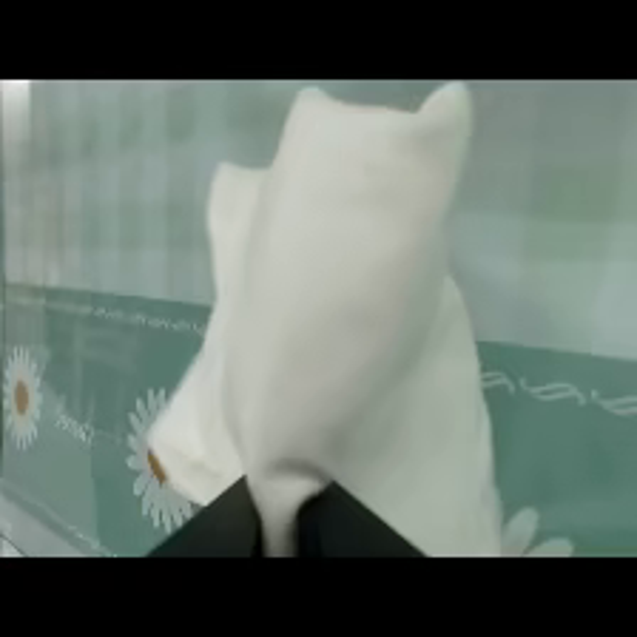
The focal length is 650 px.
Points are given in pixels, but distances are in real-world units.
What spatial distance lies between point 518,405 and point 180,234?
30.8 cm

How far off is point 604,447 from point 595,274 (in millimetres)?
78

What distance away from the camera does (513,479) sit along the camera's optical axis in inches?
12.84

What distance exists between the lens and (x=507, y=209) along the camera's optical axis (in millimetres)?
317

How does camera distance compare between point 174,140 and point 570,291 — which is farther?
point 174,140

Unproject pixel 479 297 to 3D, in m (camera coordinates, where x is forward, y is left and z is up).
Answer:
(0.334, -0.104, 0.030)

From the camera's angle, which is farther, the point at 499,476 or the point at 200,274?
the point at 200,274

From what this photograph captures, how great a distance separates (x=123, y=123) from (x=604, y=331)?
450mm

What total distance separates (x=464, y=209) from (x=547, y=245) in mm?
48

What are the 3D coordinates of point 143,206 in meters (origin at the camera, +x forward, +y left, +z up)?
(0.563, 0.115, 0.128)

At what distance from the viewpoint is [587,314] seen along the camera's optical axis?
296mm

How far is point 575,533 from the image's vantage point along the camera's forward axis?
0.30 metres

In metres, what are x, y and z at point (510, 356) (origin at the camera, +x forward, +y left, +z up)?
(0.327, -0.117, -0.001)

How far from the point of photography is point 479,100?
0.32 metres

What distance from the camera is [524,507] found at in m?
0.32

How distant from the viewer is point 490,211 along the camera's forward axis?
32.4 cm

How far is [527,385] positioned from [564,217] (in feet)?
0.27

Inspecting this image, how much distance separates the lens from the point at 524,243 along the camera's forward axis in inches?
12.35

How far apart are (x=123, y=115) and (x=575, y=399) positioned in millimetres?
456

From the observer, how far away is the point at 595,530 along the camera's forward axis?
30.0 centimetres

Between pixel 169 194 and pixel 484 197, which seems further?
pixel 169 194
